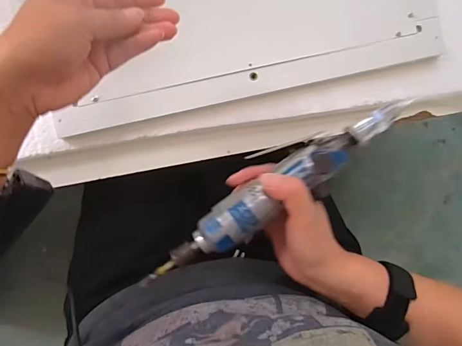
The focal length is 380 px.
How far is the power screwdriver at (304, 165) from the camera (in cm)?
34.9
